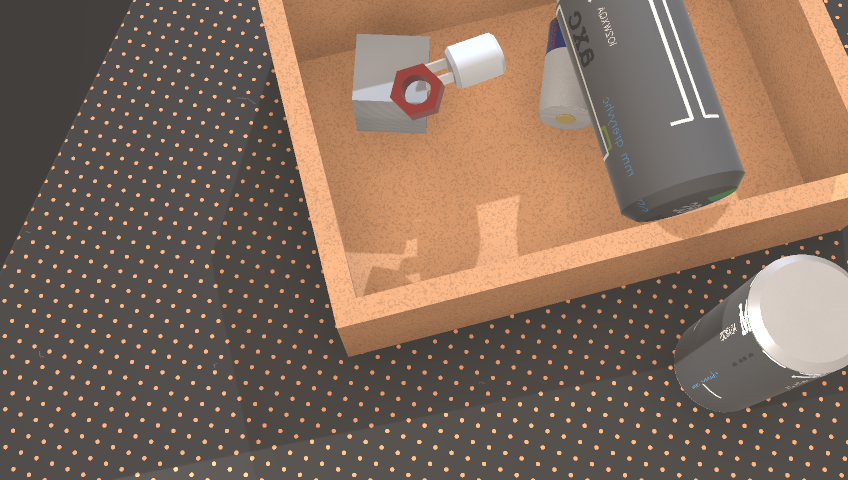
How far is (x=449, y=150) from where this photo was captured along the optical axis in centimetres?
56.8

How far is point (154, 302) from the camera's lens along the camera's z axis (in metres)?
0.542

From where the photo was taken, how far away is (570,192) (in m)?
0.560

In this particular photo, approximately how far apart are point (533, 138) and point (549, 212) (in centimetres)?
4.8

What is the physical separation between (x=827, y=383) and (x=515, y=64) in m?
0.261

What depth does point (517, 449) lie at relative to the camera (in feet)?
1.696

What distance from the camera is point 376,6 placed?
0.549 meters

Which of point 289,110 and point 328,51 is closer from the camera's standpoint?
point 289,110

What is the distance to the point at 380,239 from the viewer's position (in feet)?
1.807

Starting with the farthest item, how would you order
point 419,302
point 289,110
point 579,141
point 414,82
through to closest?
point 579,141 > point 414,82 > point 289,110 > point 419,302

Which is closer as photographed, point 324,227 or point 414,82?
point 324,227

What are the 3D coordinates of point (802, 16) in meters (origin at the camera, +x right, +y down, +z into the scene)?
(0.208, -0.123, 0.518)

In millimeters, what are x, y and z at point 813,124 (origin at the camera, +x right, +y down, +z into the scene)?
(221, -66, 534)

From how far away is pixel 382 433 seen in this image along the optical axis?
520 millimetres

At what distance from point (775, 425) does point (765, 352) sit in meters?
0.139

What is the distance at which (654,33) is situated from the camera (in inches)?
19.15

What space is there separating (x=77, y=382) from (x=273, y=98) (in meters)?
0.203
